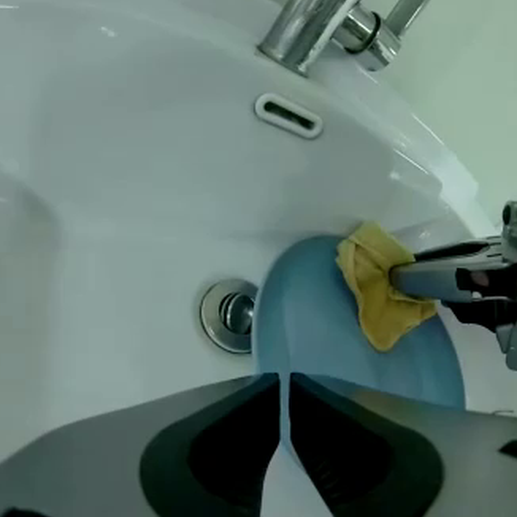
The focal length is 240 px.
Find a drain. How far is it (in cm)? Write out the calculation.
Location: (227, 303)
Edges: (222, 348), (230, 280)
Span in the image = √((230 − 222)² + (348 − 280)²) = 68 px
Actual span ≈ 5.4 cm
Depth = focal length × actual span / span in the image = 240 × 5.4 / 68 = 19.1 cm
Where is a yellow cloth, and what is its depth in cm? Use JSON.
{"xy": [365, 259], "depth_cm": 23.1}
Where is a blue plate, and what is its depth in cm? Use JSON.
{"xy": [305, 327], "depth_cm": 20.0}
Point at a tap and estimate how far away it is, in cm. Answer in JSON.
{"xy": [308, 30], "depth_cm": 13.8}
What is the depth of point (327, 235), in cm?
24.1
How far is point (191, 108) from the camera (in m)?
0.130
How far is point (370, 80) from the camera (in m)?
0.219
